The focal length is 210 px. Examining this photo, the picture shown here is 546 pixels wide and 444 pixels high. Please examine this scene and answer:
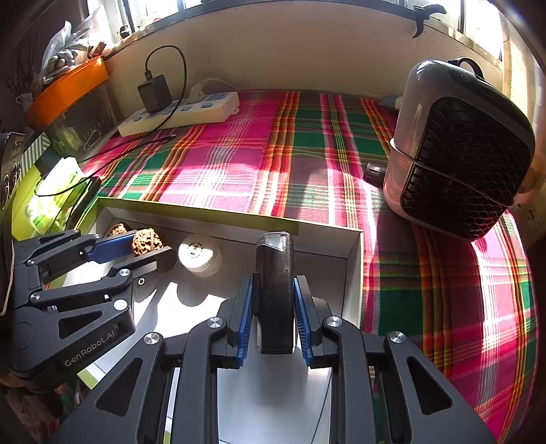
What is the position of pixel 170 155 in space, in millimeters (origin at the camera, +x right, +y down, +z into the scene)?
(-132, -96, 240)

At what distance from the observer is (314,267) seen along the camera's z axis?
139mm

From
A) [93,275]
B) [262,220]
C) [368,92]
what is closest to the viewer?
[262,220]

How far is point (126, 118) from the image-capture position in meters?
0.405

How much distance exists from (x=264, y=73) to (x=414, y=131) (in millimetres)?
344

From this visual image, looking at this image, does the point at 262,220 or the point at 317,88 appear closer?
the point at 262,220

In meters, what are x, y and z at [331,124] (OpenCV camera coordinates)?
(0.083, -0.144, 0.255)

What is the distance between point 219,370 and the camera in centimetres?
10.5

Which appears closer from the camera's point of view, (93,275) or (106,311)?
(106,311)

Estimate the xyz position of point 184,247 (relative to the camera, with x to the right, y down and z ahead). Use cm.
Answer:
(-6.0, 1.2, 13.5)

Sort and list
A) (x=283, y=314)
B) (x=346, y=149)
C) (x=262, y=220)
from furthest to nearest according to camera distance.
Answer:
(x=346, y=149) > (x=262, y=220) > (x=283, y=314)

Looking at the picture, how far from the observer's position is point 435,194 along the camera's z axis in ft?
0.374

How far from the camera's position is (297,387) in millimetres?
97

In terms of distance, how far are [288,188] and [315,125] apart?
0.425 ft

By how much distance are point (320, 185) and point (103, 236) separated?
231 mm

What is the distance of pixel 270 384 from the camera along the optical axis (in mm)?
99

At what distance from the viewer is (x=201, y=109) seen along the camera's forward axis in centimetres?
26.8

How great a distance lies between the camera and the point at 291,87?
1.117 ft

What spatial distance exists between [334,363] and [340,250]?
0.268 feet

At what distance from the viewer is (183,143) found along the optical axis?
254mm

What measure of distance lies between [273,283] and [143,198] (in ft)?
0.585

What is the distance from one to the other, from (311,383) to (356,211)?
0.443 ft

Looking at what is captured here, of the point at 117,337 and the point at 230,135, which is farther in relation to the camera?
the point at 230,135
